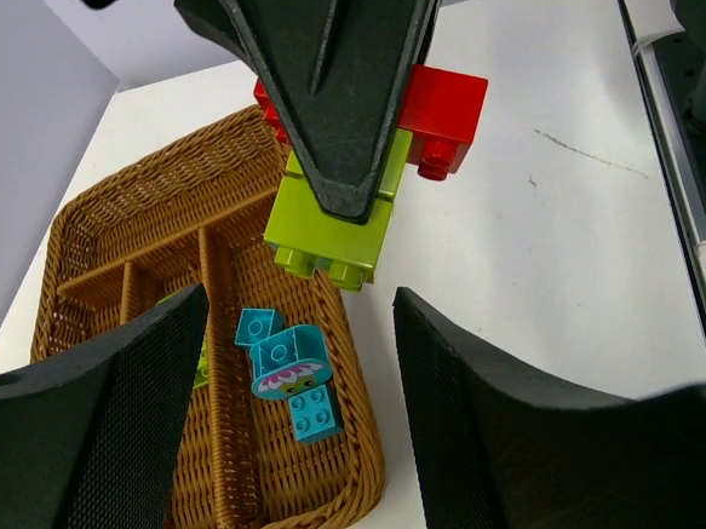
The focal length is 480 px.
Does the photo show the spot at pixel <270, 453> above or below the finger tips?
below
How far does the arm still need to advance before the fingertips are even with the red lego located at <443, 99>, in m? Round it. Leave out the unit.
0.03
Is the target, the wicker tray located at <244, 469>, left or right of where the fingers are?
left
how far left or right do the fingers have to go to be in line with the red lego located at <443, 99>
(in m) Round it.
0.04 right
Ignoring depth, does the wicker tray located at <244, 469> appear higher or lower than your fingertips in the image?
lower
